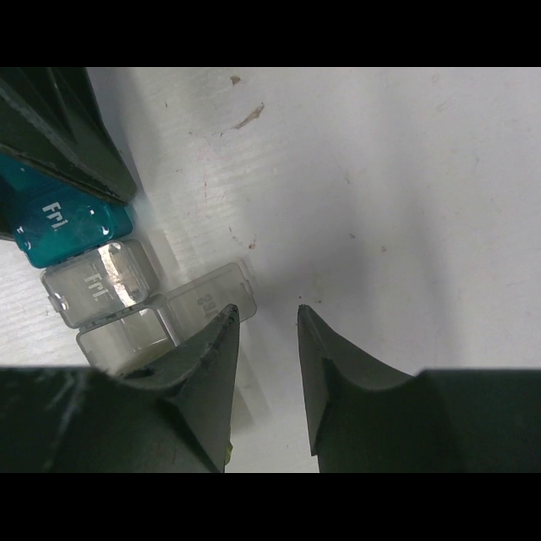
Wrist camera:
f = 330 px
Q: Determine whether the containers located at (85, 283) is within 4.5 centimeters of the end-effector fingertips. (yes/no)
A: no
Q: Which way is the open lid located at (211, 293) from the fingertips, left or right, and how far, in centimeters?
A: 2.8 to the left
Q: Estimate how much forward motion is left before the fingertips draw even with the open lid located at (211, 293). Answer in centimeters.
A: 1.3
